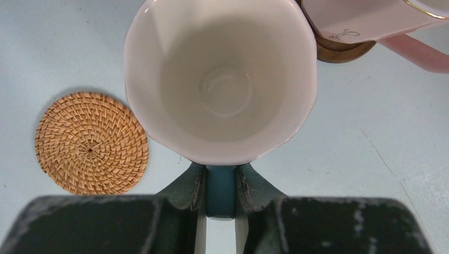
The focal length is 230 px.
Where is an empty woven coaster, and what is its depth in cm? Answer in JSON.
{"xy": [91, 143], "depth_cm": 21.9}
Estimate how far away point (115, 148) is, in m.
0.22
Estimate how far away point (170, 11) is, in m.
0.10
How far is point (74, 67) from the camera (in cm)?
20.9
